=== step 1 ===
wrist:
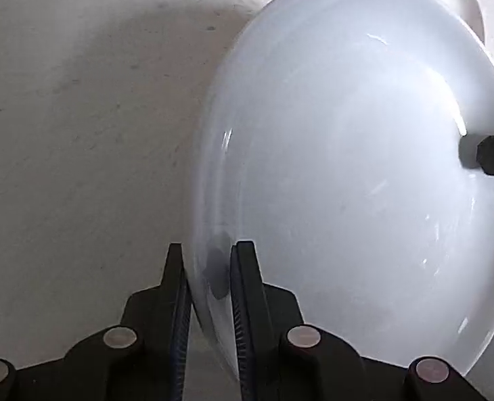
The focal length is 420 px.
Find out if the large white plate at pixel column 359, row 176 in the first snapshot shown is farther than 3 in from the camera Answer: Yep
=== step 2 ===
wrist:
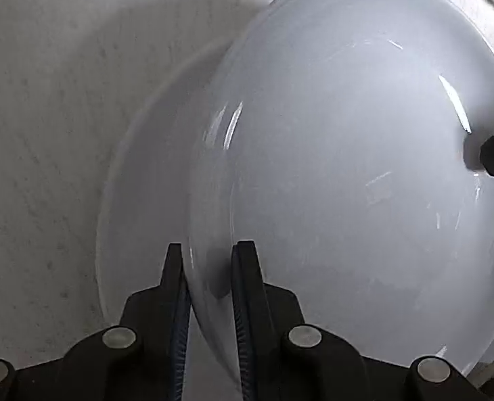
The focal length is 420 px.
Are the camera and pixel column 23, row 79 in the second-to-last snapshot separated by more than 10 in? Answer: Nope
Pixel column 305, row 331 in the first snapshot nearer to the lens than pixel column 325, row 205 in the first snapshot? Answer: Yep
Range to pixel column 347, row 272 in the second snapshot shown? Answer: The estimated depth of pixel column 347, row 272 in the second snapshot shown from the camera is 6.1 in.
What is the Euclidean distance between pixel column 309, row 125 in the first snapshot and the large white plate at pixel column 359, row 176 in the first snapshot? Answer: In the real scene, pixel column 309, row 125 in the first snapshot and the large white plate at pixel column 359, row 176 in the first snapshot are separated by 1.1 in, point to point.
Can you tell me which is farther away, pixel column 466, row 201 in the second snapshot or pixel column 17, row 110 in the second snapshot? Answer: When pixel column 466, row 201 in the second snapshot and pixel column 17, row 110 in the second snapshot are compared by camera distance, the farther is pixel column 466, row 201 in the second snapshot.
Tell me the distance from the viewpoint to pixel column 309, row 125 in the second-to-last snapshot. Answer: Pixel column 309, row 125 in the second-to-last snapshot lies at roughly 5.5 in from the camera.
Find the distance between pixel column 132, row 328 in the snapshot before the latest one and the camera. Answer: The range from the camera to pixel column 132, row 328 in the snapshot before the latest one is 3.2 in.
